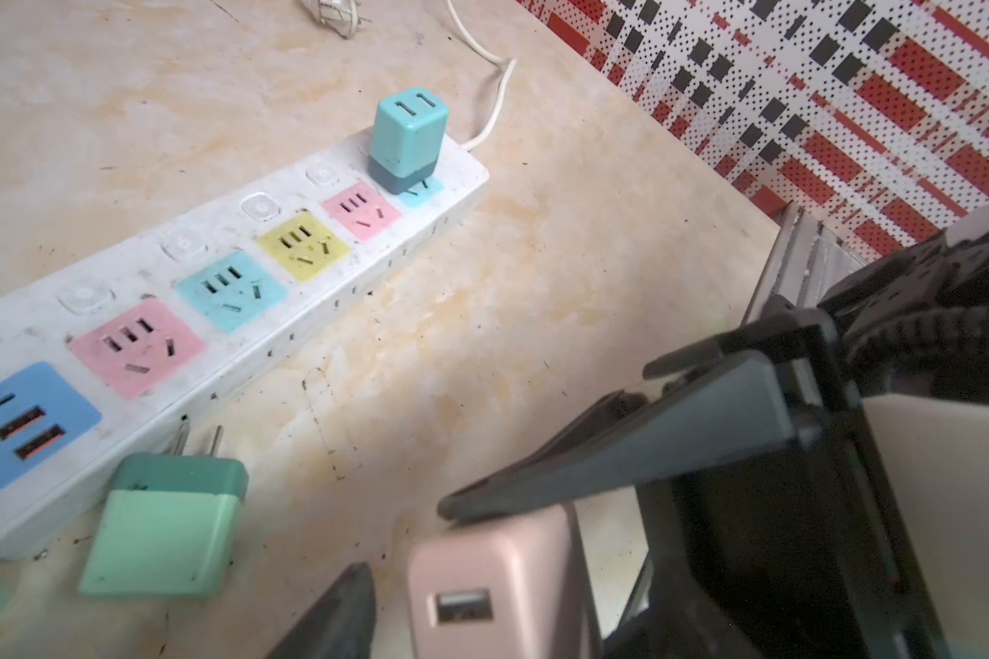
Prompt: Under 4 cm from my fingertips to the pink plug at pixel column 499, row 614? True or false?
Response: True.

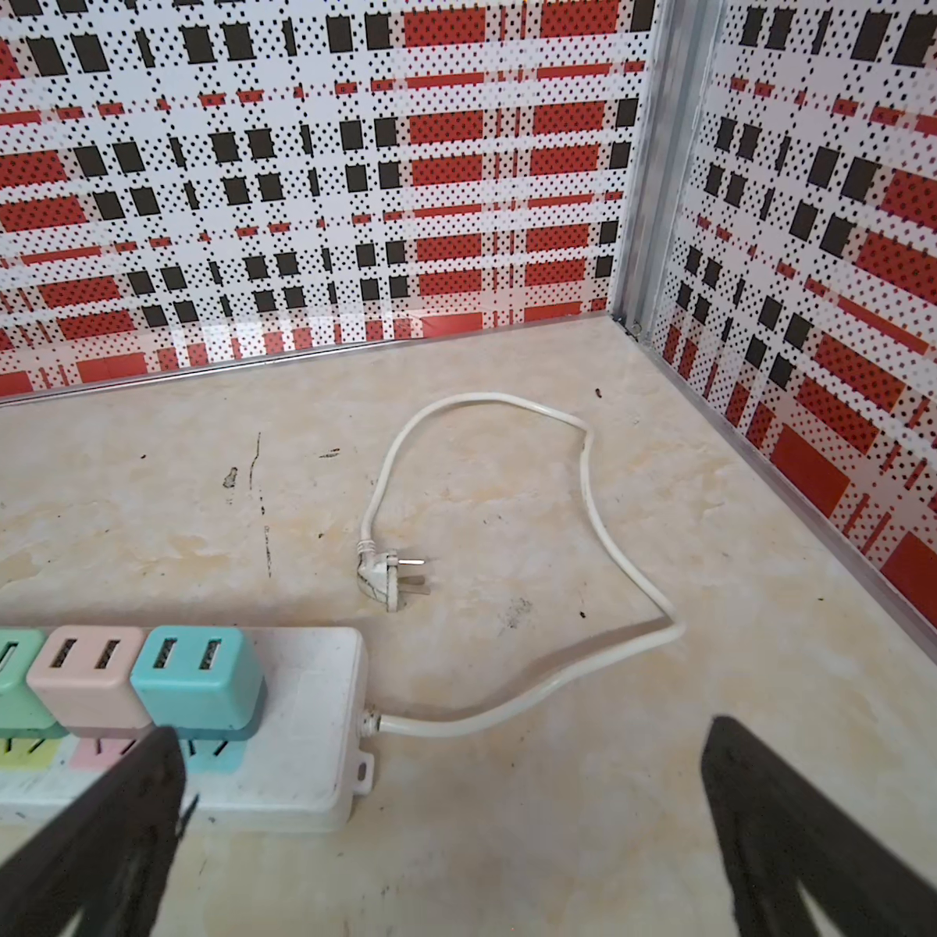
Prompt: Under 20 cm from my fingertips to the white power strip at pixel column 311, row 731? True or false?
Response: True.

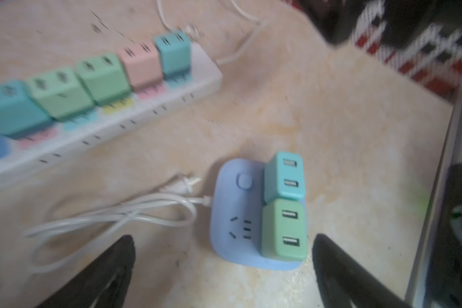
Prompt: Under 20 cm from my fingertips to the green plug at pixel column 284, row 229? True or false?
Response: True.

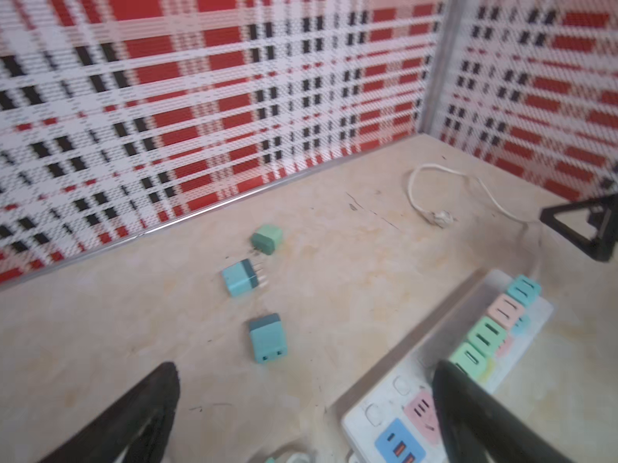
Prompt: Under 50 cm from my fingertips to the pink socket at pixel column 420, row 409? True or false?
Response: True.

